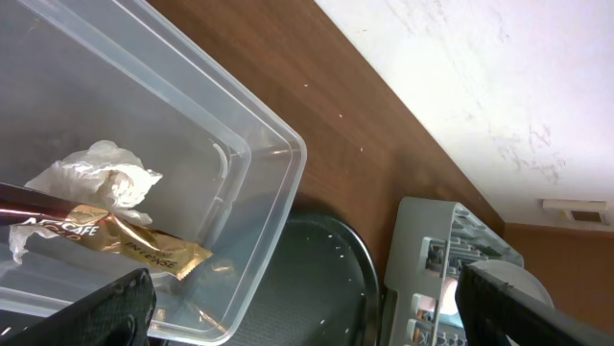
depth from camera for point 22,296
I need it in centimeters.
16.9
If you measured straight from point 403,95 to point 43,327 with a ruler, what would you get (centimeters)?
60.9
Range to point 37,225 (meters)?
0.187
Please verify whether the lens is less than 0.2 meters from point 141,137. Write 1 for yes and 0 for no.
0
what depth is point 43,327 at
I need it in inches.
2.4
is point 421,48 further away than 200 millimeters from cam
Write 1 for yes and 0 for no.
1
